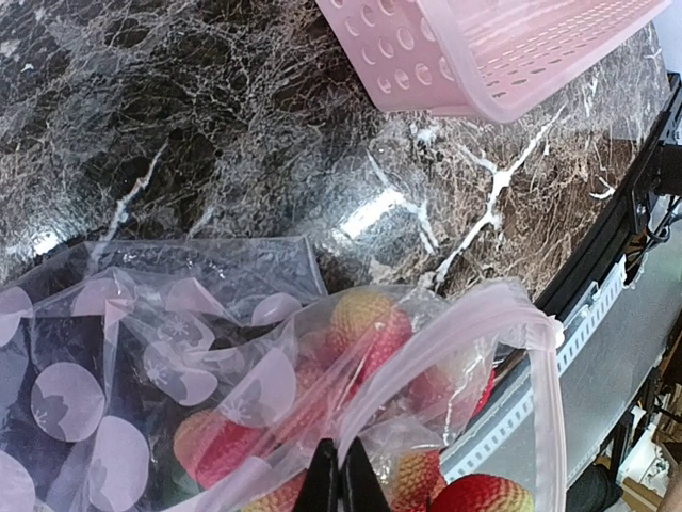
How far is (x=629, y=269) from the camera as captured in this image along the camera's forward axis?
1.119 feet

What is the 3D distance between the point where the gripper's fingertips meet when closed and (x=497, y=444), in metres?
0.295

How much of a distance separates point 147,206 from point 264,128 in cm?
6.3

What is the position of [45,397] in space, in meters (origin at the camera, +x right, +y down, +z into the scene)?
(-0.138, 0.067, 0.129)

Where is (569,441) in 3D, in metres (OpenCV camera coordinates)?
(0.338, 0.261, 0.399)

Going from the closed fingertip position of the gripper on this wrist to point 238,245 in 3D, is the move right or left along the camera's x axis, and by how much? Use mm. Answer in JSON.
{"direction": "left", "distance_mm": 46}

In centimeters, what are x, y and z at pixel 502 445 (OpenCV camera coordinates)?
(17.2, 18.9, 30.8)

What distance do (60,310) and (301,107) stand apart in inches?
5.79

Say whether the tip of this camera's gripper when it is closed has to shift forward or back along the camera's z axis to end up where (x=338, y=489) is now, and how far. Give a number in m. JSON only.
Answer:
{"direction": "back", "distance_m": 0.019}

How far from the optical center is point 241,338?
0.163 m

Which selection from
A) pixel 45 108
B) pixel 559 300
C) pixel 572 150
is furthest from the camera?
pixel 559 300

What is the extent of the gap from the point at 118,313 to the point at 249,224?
74 millimetres

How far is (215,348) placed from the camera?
0.157 m

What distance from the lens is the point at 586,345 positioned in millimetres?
329

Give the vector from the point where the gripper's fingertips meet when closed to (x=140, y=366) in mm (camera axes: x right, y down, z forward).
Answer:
(-91, -4, 55)

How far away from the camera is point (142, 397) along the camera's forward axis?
146 millimetres

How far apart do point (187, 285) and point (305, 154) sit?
3.22 inches

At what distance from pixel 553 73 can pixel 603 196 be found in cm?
24.0

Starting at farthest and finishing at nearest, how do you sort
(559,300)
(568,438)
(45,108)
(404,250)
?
(568,438) → (559,300) → (404,250) → (45,108)

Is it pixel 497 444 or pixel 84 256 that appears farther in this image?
pixel 497 444

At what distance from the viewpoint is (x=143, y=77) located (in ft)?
0.424

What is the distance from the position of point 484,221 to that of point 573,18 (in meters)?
0.159

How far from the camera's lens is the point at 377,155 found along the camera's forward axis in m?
0.181

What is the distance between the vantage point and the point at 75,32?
0.110 metres

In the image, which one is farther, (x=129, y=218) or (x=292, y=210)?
(x=292, y=210)

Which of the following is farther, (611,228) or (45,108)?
(611,228)

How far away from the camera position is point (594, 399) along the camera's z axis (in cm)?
39.3
